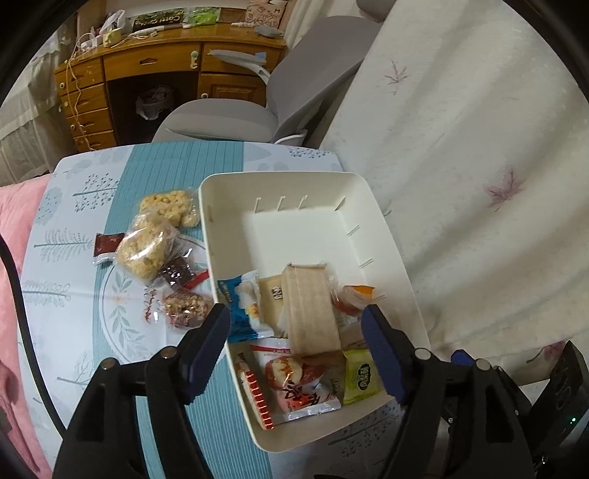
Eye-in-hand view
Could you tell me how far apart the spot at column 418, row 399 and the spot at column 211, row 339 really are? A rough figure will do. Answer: About 82 millimetres
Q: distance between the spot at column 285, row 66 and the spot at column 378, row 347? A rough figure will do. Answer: About 845 millimetres
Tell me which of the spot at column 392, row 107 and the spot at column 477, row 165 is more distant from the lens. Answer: The spot at column 392, row 107
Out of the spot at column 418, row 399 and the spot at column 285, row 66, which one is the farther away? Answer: The spot at column 285, row 66
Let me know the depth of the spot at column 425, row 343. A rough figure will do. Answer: About 249 millimetres
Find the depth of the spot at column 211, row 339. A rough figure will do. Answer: About 87 millimetres
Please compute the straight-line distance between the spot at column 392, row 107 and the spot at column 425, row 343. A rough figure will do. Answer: About 363 millimetres
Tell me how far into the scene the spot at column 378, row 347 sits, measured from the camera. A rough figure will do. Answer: About 88 millimetres
